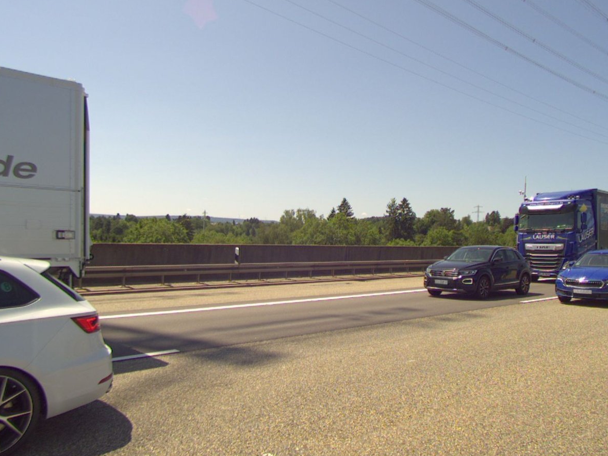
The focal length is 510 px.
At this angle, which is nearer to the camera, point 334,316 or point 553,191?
point 334,316

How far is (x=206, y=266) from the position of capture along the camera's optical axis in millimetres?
17359

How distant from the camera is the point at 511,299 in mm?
14399

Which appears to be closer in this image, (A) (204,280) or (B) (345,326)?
(B) (345,326)

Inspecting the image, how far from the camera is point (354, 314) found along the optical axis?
35.8ft

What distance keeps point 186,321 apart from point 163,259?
8447mm

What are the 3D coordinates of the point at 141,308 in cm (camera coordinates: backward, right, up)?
(-1164, -374, -179)

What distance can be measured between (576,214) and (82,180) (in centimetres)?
2092

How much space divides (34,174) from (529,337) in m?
7.98

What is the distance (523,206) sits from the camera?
22598 mm

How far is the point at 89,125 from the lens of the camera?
7299 millimetres

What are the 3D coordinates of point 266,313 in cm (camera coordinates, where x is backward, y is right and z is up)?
(-1092, -82, -178)

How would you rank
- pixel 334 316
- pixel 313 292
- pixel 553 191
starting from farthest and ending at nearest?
pixel 553 191 → pixel 313 292 → pixel 334 316

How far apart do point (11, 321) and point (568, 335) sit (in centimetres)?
839

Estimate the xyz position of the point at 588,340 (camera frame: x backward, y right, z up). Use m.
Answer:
(-8.31, 4.56, -1.73)

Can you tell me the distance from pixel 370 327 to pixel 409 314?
1993 mm

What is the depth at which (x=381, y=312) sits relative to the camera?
11248 millimetres

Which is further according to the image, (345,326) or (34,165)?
(345,326)

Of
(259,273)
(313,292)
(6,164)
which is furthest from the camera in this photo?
(259,273)

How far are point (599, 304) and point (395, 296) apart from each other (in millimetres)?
5220

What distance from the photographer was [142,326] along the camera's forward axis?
910cm

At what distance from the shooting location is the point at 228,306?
12.1 meters

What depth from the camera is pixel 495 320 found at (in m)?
10.4
